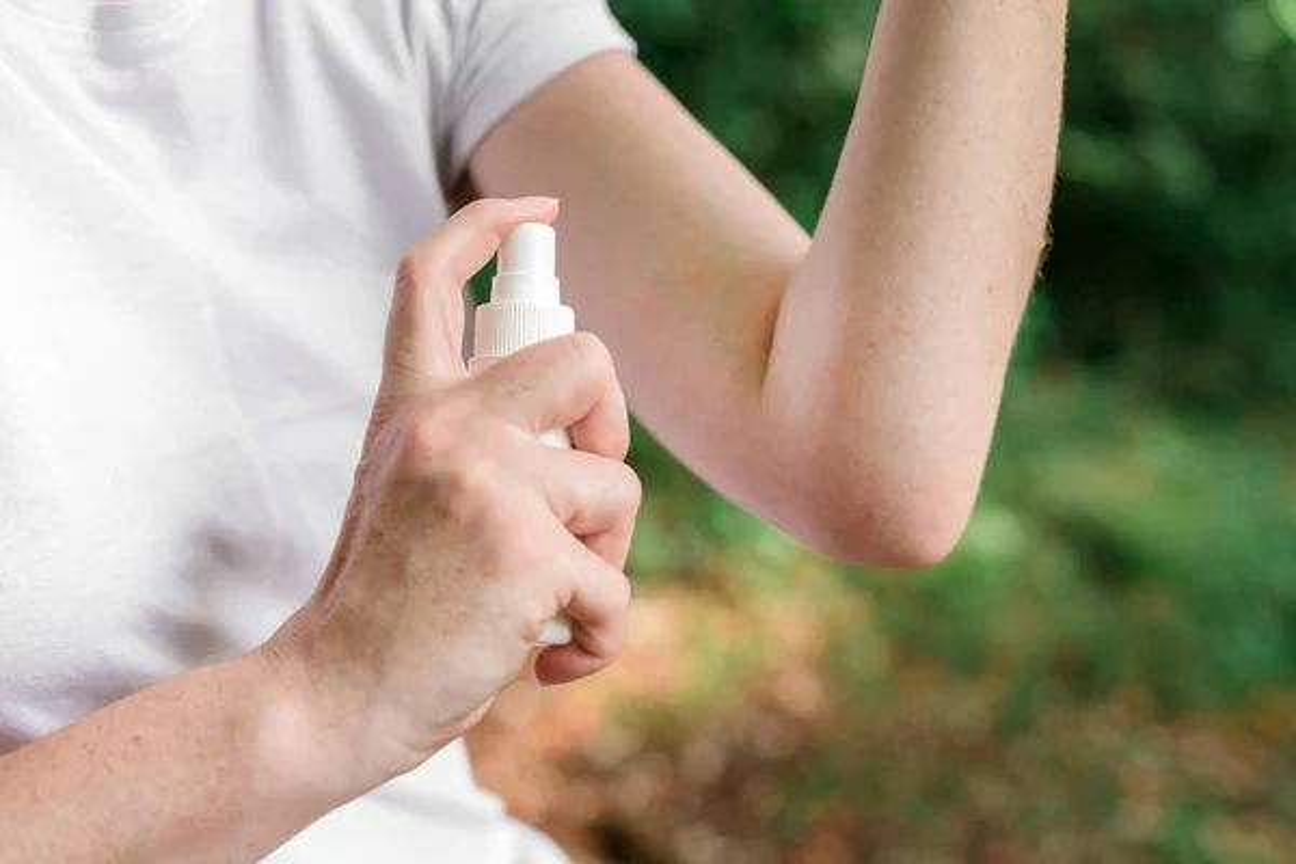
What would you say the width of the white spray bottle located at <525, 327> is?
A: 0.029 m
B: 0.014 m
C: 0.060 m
A: 0.029 m

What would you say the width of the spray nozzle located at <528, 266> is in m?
0.017 m

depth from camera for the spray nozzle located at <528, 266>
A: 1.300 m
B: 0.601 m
B: 0.601 m

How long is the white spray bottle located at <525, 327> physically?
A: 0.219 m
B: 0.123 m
B: 0.123 m

